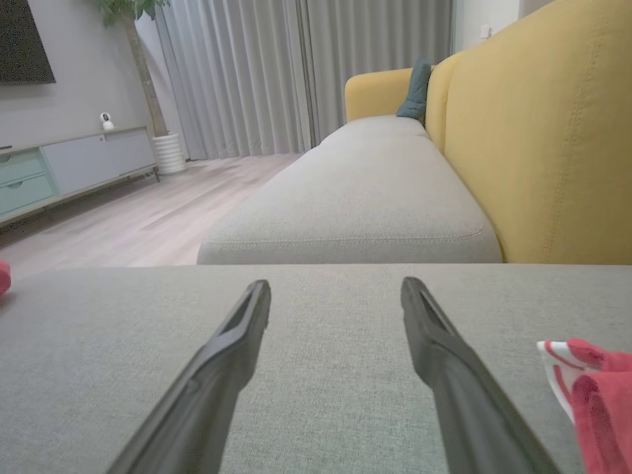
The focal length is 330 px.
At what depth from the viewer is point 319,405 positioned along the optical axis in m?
0.19

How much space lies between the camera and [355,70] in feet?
11.11

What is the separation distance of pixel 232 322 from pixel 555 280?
328mm

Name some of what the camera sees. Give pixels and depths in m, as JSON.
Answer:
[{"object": "yellow backrest", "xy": [600, 131], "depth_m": 0.363}]

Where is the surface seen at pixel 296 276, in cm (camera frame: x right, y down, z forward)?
(-2.2, 4.5, 36.6)

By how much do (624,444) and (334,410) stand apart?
13.5 centimetres

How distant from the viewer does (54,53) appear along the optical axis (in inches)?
100.01

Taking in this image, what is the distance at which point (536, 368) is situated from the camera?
0.19 metres

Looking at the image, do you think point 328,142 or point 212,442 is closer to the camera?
point 212,442

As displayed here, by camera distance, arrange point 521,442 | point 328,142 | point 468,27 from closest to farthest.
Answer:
point 521,442, point 328,142, point 468,27

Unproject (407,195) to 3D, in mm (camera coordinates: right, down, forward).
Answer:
(180, -81, 635)

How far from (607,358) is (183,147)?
4.36 metres

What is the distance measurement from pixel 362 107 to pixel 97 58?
90.76 inches

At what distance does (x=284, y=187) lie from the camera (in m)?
0.78

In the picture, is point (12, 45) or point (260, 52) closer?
point (12, 45)

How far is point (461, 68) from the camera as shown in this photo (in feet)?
3.53

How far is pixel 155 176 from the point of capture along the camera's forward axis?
3.37 m

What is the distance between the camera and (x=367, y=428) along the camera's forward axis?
17.1cm
